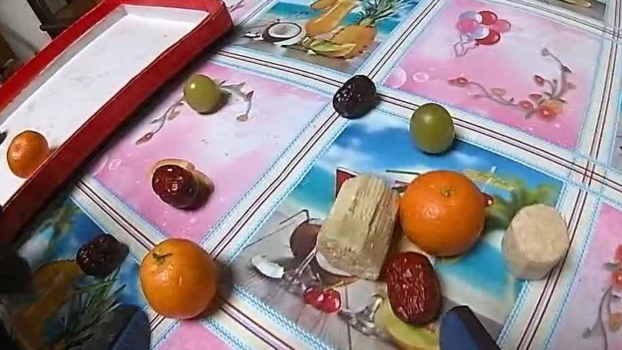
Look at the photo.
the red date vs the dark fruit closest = the red date
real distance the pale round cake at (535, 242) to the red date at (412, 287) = 52 mm
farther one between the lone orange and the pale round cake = the lone orange
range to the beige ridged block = 163 mm
